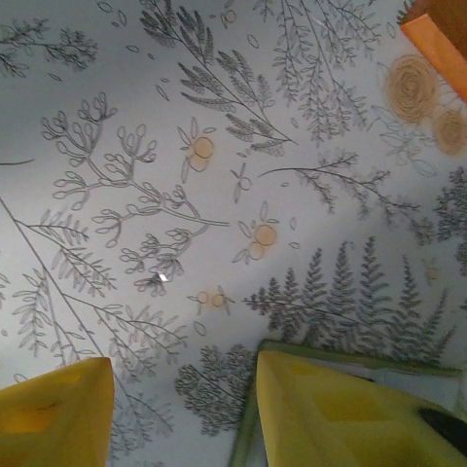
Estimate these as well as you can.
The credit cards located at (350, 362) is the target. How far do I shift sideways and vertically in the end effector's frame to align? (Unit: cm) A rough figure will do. 10 cm to the right, 9 cm down
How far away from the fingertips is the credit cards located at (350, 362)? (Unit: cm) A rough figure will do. 17 cm
